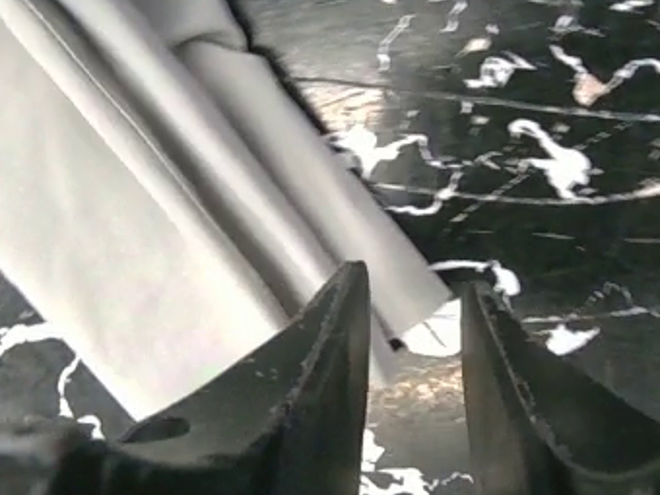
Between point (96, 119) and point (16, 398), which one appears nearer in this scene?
point (96, 119)

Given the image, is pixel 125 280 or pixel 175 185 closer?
pixel 175 185

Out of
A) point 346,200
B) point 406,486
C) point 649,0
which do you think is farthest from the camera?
point 406,486

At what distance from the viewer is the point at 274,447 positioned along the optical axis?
0.071 metres

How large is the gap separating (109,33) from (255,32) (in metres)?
0.031

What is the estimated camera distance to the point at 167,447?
0.232 ft

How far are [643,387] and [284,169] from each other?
9.9 centimetres

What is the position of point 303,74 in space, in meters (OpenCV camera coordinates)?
(-0.006, -0.039, 0.171)

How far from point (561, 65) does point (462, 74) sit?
2.2 centimetres

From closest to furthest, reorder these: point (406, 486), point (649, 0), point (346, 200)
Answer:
point (649, 0)
point (346, 200)
point (406, 486)

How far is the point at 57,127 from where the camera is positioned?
181 millimetres

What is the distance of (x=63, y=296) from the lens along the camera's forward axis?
19.7cm

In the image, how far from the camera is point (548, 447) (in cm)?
6.8

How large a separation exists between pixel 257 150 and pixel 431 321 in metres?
0.057

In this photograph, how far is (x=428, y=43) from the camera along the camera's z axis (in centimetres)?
16.4

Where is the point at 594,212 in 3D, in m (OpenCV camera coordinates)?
(0.060, -0.008, 0.167)

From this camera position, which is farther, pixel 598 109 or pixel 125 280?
pixel 125 280

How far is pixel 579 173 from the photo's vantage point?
0.542 ft

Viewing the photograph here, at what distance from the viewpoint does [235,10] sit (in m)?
0.170

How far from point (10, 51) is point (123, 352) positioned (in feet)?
0.250

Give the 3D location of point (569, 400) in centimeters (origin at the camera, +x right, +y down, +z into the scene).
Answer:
(2.7, 1.7, 8.4)

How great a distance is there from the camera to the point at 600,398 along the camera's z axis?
8.4cm

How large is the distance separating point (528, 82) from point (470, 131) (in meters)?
0.017
